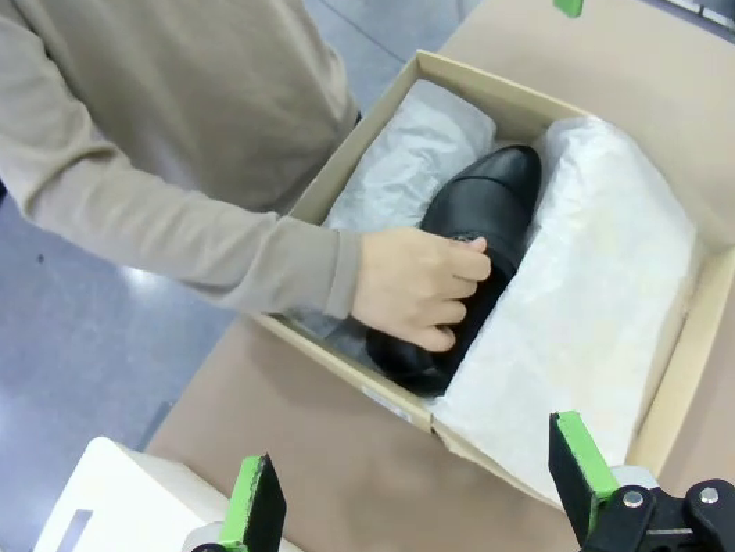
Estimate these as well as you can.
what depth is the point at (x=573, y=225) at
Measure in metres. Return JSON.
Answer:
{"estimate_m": 0.412}
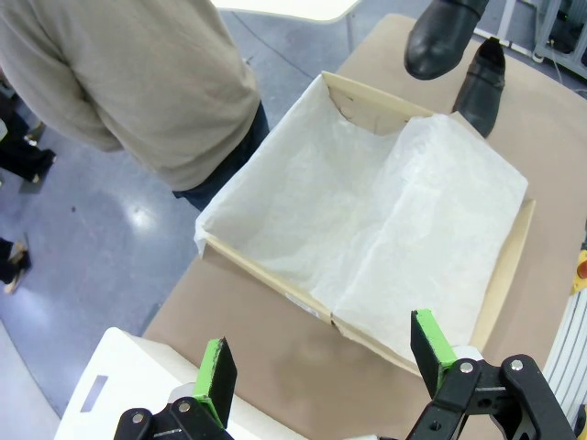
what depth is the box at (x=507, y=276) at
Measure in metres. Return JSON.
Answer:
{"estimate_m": 0.424}
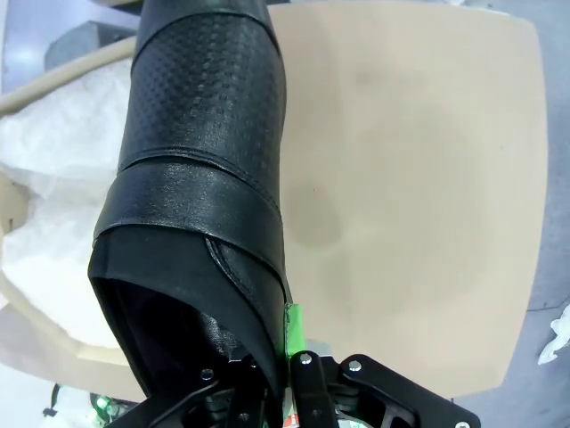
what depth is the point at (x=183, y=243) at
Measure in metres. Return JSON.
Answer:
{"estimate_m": 0.082}
